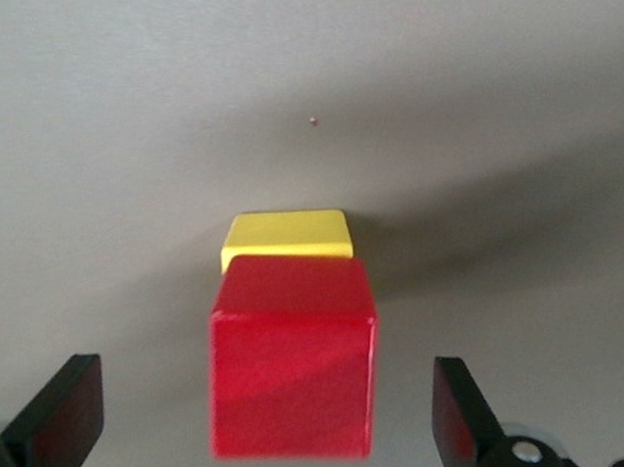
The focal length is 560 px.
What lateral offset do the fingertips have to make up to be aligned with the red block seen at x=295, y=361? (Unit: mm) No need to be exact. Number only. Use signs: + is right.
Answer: +7
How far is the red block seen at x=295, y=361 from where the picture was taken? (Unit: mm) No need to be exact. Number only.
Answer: 166
